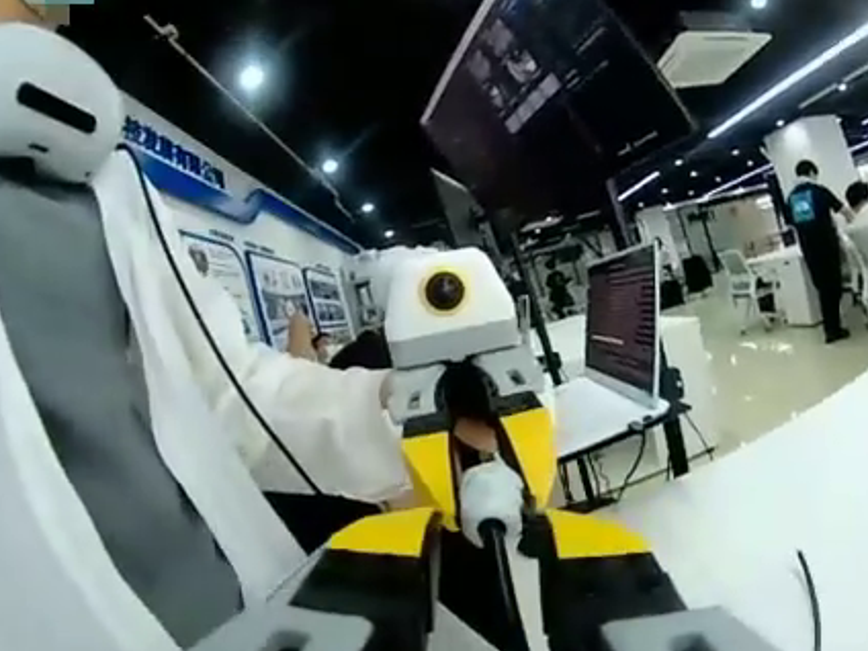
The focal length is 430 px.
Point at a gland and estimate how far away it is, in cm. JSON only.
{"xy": [490, 500], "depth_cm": 11.6}
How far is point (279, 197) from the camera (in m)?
3.14
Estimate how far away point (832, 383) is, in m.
2.10
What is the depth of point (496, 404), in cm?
19.8
